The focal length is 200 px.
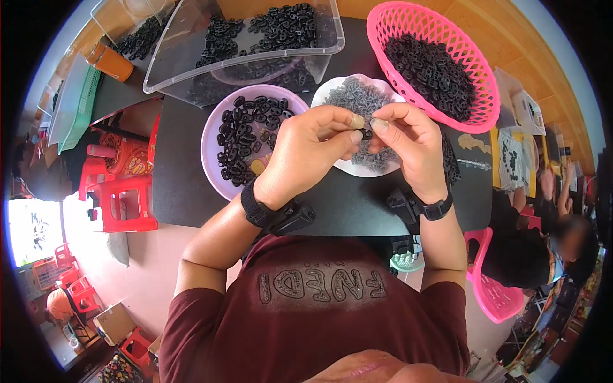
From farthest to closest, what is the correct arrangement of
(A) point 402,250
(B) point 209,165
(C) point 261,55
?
(A) point 402,250 → (B) point 209,165 → (C) point 261,55

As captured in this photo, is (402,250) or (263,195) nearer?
(263,195)

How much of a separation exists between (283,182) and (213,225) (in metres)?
0.13

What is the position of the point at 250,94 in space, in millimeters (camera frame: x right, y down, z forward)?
(-94, -158, 263)

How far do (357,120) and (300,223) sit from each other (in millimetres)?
146

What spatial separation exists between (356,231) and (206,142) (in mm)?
298

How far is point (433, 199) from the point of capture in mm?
214

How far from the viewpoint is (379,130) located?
0.644 ft

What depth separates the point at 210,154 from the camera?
0.932ft

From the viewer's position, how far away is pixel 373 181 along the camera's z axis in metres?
0.31

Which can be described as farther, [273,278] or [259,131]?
[259,131]

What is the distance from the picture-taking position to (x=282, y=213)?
24.6 cm

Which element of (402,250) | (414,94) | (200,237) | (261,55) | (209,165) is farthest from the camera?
(402,250)

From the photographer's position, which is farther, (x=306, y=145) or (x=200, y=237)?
(x=200, y=237)

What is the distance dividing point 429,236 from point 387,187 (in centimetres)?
11.0

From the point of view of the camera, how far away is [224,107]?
26.4 centimetres

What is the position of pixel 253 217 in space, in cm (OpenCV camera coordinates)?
(-6.8, 2.5, 22.3)

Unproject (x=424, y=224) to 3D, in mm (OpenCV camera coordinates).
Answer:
(185, 44, 278)

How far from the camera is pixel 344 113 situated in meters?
0.20

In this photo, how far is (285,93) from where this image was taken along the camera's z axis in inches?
10.15

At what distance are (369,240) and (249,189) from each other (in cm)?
30.5

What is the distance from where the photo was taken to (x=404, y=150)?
18.9 centimetres

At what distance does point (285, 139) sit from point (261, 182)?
0.06 m
